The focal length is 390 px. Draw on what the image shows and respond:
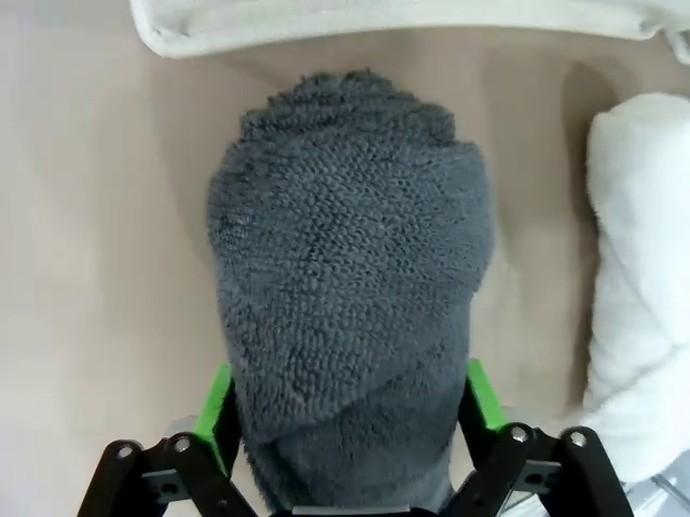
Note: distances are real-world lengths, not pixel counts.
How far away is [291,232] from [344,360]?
0.033 meters

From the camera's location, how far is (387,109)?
0.094 metres

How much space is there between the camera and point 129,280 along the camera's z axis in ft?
0.464

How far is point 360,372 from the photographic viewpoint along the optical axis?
93 mm

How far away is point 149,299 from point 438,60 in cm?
15.5

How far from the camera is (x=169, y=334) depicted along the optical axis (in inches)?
5.95

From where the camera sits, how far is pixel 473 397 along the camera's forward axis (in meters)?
0.117

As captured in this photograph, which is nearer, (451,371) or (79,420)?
(451,371)

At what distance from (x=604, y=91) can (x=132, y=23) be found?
0.233 metres

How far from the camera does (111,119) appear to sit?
12.4 centimetres

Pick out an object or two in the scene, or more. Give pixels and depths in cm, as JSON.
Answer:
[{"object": "tan table", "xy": [97, 269], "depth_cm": 13.7}]

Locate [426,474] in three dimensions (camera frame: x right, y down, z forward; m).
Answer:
(0.027, 0.069, 0.113)

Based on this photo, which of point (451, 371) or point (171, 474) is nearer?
point (171, 474)

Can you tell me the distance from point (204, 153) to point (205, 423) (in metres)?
0.095

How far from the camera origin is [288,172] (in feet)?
0.285

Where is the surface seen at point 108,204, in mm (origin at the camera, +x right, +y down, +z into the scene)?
(-92, -24, 132)

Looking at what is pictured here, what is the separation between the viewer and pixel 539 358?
20.2 cm
